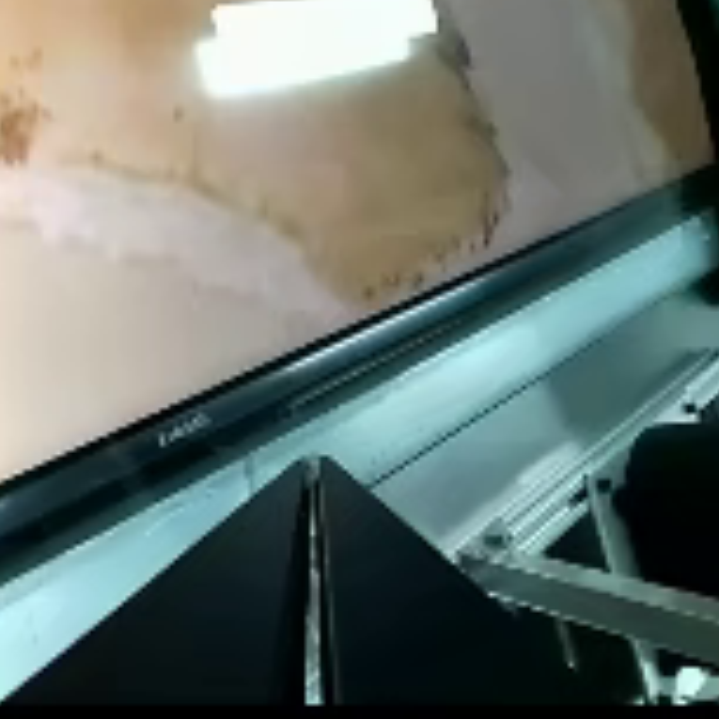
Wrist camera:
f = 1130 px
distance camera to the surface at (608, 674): 630 mm.
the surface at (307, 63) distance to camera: 527 mm.
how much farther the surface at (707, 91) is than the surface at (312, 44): 322 mm.
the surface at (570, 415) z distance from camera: 660 mm.
